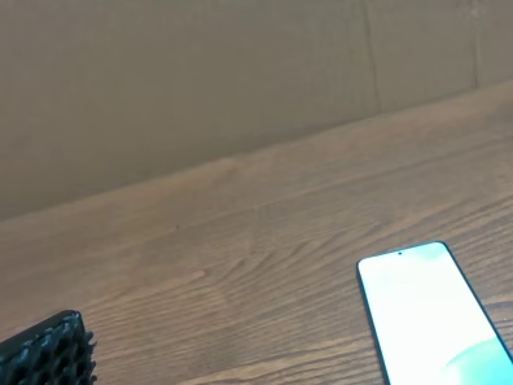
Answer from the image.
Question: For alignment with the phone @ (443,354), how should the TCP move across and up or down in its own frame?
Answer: Right 3.7 inches, then down 5.3 inches.

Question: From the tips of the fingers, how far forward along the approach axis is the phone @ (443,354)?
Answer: Roughly 4.6 inches.

